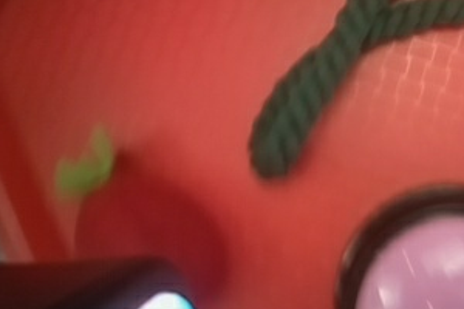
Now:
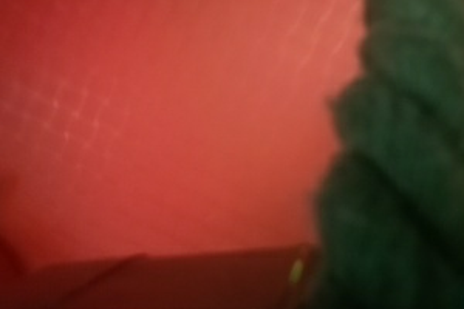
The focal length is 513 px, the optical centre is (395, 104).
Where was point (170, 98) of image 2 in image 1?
[268, 78]
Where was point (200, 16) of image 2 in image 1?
[285, 7]
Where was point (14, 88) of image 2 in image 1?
[131, 87]
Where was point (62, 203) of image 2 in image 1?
[182, 179]
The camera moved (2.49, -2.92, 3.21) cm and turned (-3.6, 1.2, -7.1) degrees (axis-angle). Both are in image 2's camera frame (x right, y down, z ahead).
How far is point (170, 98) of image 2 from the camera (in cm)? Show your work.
Same point in image 1: (268, 78)
Lens distortion: small
Corrected for the turn = (268, 78) rotated by (3.6, -1.2, 7.1) degrees = (262, 29)
Disparity in x = 262 − 170 = 92 px
Pixels from centre = 262 − 395 = -133 px
Depth = (focal length × move right − pixels from centre × move ahead) / disparity = (513 × 2.49 − (-133) × 3.21) / 92 = (1277.37 − (-426.93)) / 92 = 1704.3 / 92 = 18.5 cm
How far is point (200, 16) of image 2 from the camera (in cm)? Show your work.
Same point in image 1: (285, 7)
Lens distortion: small
Corrected for the turn = (285, 7) rotated by (3.6, -1.2, 7.1) degrees = (287, -41)
Disparity in x = 287 − 200 = 87 px
Pixels from centre = 287 − 395 = -108 px
Depth = (focal length × move right − pixels from centre × move ahead) / disparity = (513 × 2.49 − (-108) × 3.21) / 87 = (1277.37 − (-346.68)) / 87 = 1624.05 / 87 = 18.7 cm
